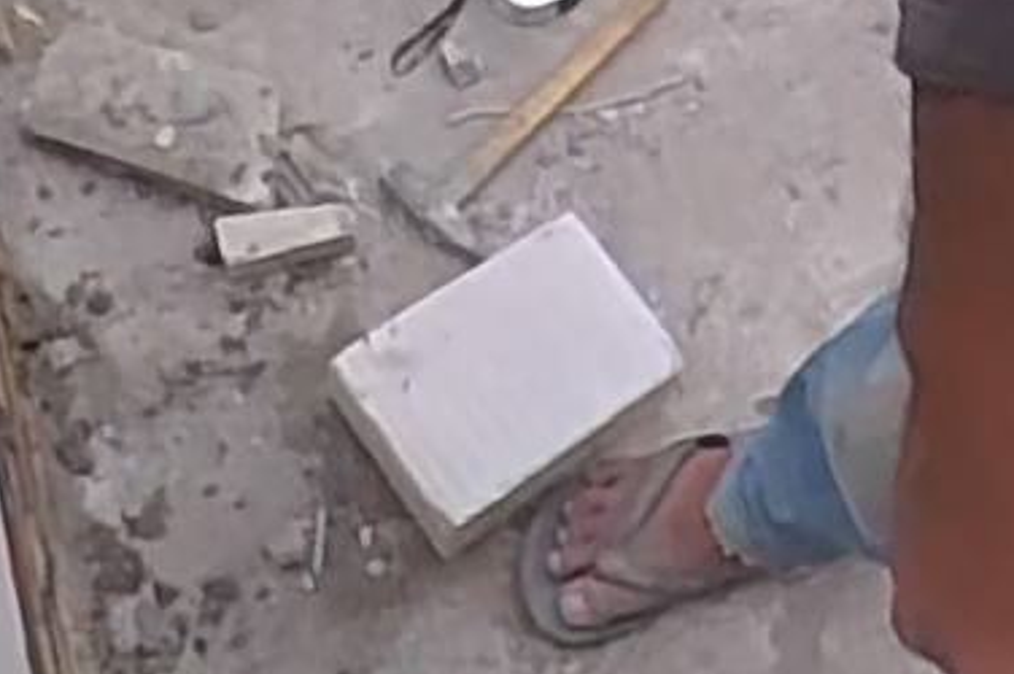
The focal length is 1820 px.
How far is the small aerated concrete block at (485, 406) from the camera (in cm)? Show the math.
Edge pixels: (378, 469), (640, 293)
Physical size ≈ 21.6 cm
Size in the image = √((640 - 378)² + (469 - 293)²) = 316 px
Distance = focal length × physical size / size in the image = 1820 × 21.6 / 316 = 124.4 cm
